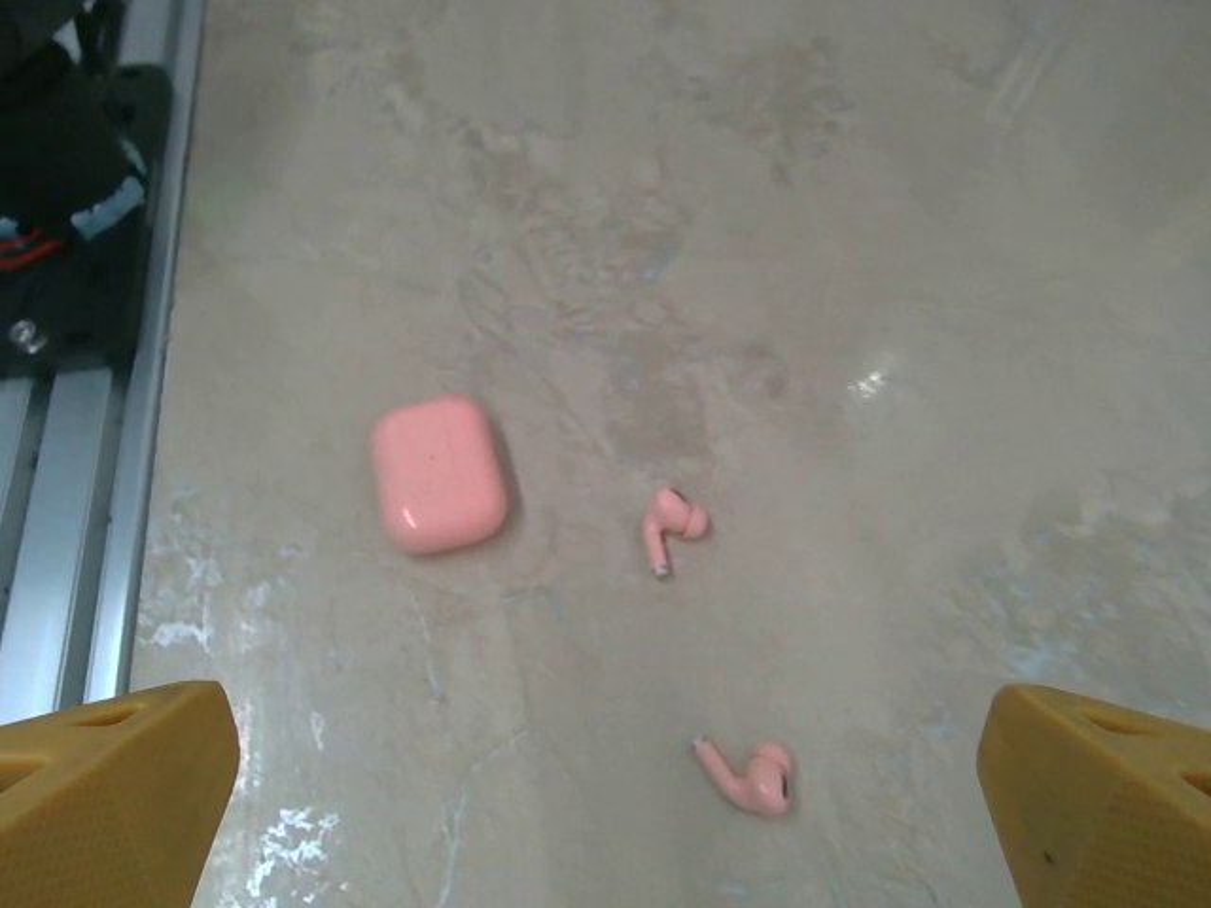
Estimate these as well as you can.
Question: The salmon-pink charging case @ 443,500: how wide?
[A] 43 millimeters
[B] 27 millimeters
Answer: [A]

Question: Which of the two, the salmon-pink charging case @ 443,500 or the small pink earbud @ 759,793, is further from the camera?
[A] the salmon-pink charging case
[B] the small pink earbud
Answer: [A]

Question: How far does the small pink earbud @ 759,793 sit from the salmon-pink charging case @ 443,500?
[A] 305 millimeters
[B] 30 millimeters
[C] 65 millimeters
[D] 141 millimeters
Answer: [D]

